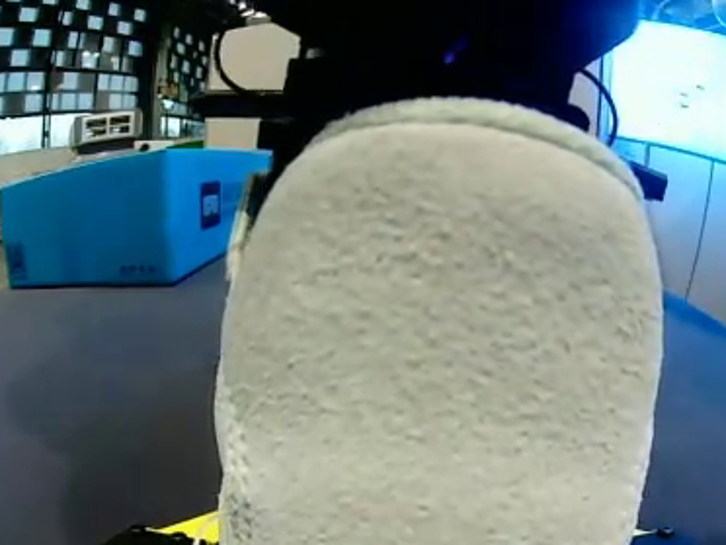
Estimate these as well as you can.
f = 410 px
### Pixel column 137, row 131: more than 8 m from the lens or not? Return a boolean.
false

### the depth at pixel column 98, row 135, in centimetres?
Roughly 298.3 cm from the viewpoint.

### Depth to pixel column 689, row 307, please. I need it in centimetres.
41.5 cm from the camera.

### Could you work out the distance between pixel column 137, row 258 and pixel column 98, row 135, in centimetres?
Straight line: 357.1 cm.

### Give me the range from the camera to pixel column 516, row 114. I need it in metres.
It's 0.045 m away.

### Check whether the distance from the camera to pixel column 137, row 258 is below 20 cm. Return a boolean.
false

